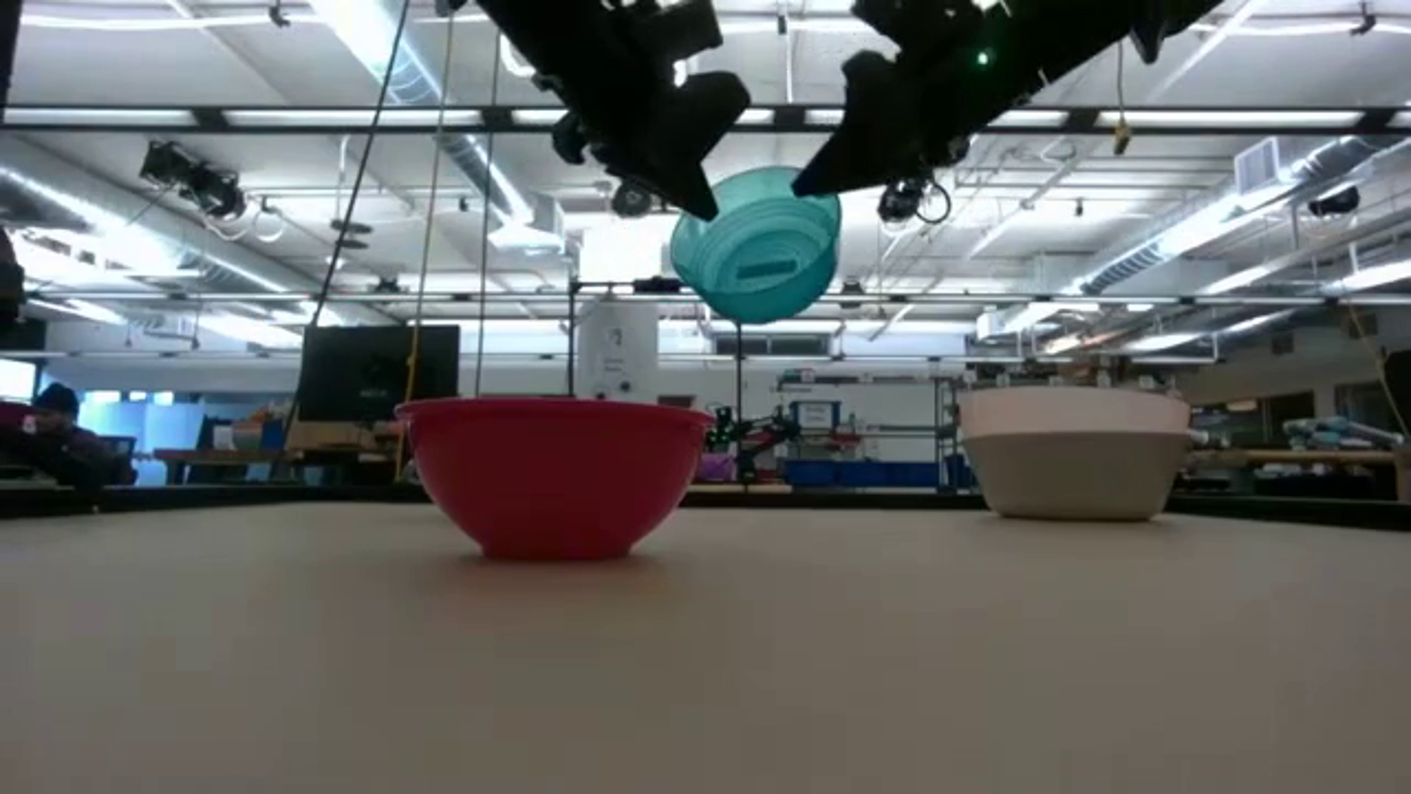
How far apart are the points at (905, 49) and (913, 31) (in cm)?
1.0
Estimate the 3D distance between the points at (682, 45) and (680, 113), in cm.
8.6
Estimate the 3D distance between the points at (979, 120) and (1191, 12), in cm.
12.5
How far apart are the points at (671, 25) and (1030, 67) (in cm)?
21.1
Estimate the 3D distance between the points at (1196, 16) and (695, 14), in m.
0.290
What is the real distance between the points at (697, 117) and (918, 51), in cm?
14.0
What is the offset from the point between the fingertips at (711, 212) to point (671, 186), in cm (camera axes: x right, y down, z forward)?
-2.7, -0.7, -4.2
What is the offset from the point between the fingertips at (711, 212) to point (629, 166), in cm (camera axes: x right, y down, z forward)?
-5.6, -2.3, -3.5
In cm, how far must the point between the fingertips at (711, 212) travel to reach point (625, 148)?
7.7
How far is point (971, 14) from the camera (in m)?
0.406
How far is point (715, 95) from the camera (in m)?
0.395
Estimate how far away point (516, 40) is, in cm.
41.4
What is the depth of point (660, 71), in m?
0.441
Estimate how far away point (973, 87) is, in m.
0.412
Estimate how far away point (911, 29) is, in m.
0.419
